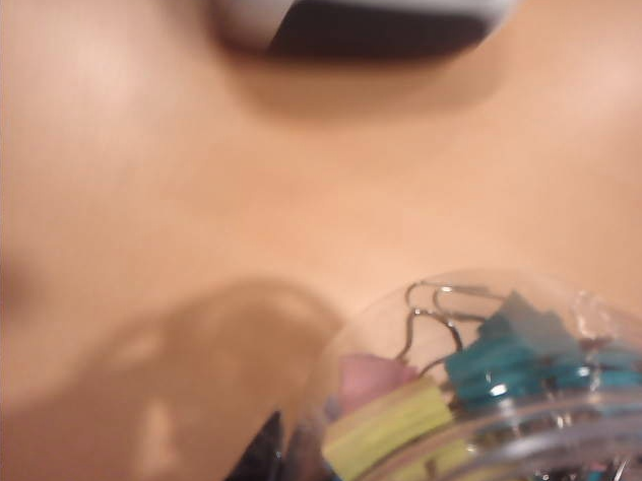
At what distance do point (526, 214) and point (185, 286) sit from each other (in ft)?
0.571

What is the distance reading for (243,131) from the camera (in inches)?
8.47

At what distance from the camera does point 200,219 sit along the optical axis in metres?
0.208

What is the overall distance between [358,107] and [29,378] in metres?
0.186

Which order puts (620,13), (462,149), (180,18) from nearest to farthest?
(180,18), (462,149), (620,13)

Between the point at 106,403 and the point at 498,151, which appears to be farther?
the point at 498,151

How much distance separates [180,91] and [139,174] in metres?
0.042

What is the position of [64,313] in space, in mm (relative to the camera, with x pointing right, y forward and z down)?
(-106, 193, 30)

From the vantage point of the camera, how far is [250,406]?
203mm

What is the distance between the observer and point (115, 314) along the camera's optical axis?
19.7 cm

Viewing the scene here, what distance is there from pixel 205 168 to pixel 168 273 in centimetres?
5.0

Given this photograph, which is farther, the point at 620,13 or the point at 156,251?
the point at 620,13

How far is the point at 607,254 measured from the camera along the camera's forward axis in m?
0.247

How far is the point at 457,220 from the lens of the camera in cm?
23.2

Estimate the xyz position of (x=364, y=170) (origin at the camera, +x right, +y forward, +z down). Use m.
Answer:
(0.021, 0.225, -0.034)

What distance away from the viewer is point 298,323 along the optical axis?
0.692 feet

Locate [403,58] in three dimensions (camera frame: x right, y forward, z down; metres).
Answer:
(0.042, 0.235, -0.093)

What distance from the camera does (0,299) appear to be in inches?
7.46

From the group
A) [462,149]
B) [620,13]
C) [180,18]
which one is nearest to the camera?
[180,18]

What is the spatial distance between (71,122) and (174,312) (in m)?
0.093

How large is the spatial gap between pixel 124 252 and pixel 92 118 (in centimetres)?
6.0

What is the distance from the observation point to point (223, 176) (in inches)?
8.33

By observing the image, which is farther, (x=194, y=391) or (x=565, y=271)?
(x=565, y=271)
